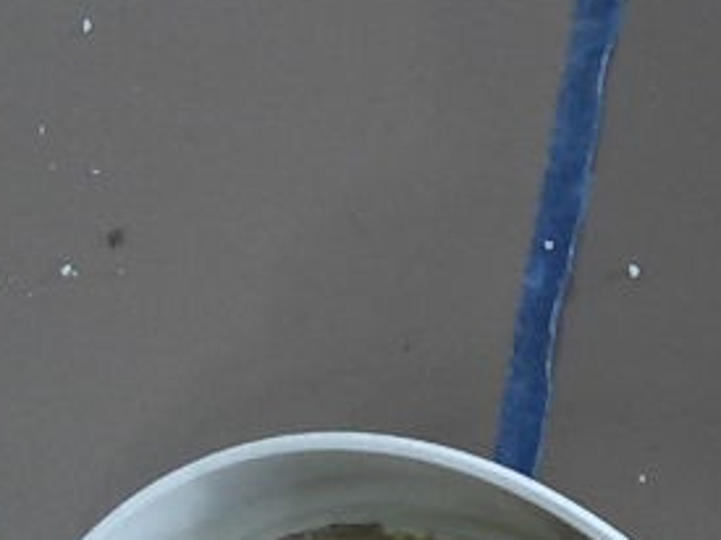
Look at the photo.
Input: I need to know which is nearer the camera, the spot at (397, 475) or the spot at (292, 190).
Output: The spot at (397, 475)
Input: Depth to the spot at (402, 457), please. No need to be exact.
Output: 22 cm
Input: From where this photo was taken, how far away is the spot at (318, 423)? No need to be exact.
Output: 26 cm
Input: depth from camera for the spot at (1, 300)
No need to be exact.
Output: 31 cm
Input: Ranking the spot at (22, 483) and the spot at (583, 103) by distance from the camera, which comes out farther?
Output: The spot at (22, 483)
